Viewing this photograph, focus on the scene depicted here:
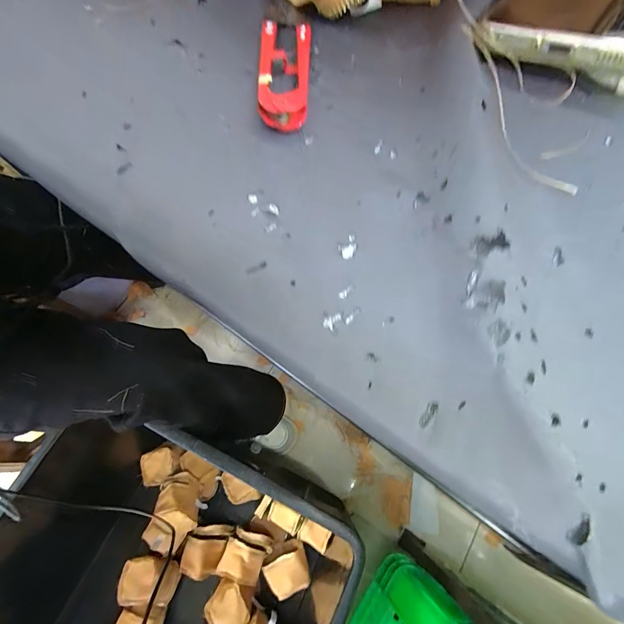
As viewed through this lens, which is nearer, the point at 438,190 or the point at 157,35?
the point at 438,190

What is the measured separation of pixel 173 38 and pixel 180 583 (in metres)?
0.933

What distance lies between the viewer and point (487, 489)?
0.091 m

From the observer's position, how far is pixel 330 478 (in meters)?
0.794

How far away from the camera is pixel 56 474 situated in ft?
2.244

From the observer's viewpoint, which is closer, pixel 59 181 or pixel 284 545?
pixel 59 181

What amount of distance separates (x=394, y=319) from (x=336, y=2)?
0.553 feet

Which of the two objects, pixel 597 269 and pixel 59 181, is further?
pixel 59 181

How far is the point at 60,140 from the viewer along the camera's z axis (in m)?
0.137

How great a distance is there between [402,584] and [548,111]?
0.611 meters

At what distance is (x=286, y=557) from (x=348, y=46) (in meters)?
0.802

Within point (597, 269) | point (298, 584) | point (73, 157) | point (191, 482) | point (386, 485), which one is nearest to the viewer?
point (597, 269)

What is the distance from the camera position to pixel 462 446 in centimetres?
9.1

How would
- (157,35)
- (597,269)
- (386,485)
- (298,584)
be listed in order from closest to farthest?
(597,269)
(157,35)
(298,584)
(386,485)

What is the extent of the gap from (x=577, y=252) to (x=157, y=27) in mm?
224

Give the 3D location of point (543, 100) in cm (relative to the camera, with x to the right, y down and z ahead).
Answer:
(10.1, -9.2, 14.1)

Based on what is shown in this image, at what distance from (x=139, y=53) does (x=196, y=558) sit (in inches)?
31.94

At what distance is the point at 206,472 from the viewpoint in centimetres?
73.2

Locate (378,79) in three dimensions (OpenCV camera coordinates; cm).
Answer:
(3.2, -11.1, 15.6)

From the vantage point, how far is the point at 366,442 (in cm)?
79.7

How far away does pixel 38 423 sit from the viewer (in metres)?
0.368

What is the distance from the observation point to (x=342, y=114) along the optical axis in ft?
0.488

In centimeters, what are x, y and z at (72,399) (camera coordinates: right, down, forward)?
(-26.6, 9.7, 36.1)
